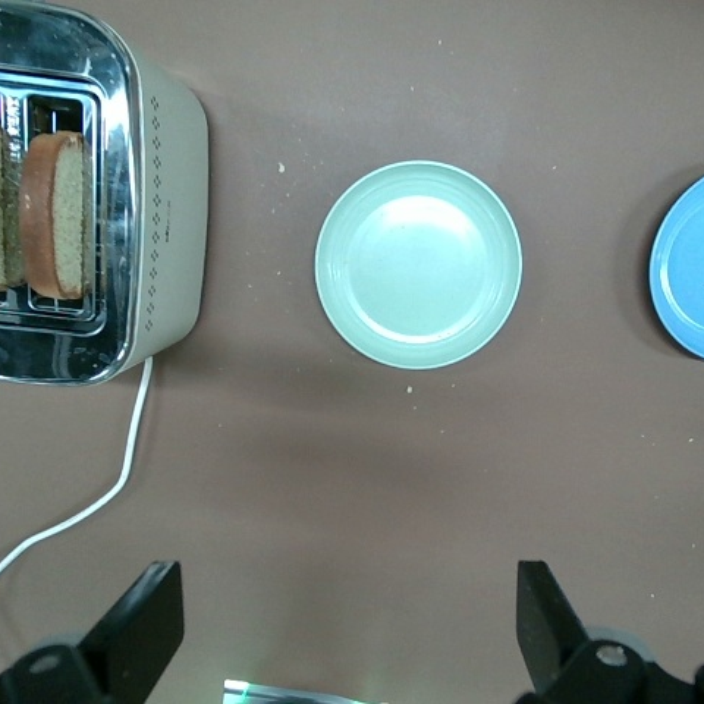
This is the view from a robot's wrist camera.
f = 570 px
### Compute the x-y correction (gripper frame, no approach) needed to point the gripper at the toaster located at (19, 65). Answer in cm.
Left by 22.0 centimetres; up by 22.8 centimetres.

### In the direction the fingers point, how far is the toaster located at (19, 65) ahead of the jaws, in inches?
8.2 inches.

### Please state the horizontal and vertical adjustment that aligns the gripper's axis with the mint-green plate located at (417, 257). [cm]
Right by 3.9 centimetres; up by 12.6 centimetres.

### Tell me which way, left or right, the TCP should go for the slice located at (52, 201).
Left.

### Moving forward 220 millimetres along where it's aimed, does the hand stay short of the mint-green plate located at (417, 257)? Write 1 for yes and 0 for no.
1

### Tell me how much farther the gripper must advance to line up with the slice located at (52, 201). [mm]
181 millimetres.

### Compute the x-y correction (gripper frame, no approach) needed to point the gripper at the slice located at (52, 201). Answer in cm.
Left by 18.8 centimetres; up by 13.9 centimetres.

